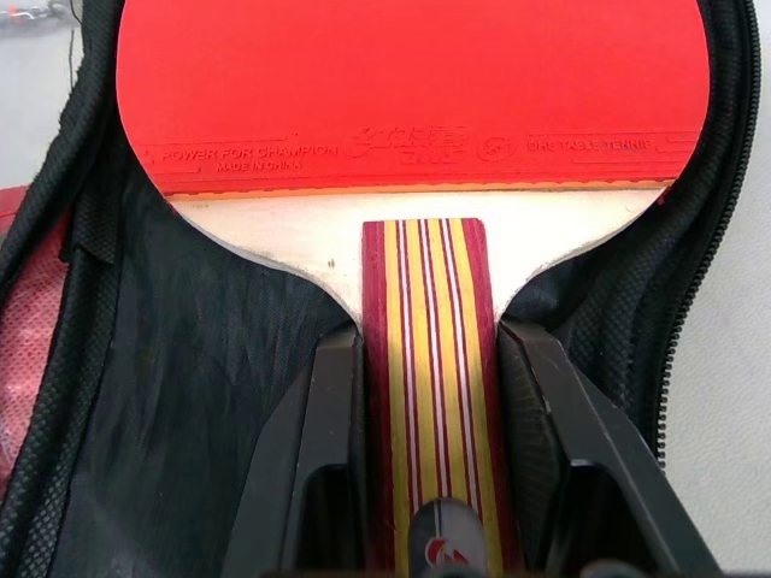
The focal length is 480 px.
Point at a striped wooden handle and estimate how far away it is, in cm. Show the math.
Position in the image: (429, 325)
Endpoints: (371, 401), (497, 395)
Size in the image = sqrt((497 - 371)**2 + (401 - 395)**2) = 126 px
Real size ~ 2.2 cm
Depth = focal length * real size / size in the image = 480 * 2.2 / 126 = 8.4 cm
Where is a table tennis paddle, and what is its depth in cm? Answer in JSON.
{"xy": [411, 155], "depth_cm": 10.4}
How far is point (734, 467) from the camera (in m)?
0.10
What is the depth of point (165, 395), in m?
0.10
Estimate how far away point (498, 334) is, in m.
0.09
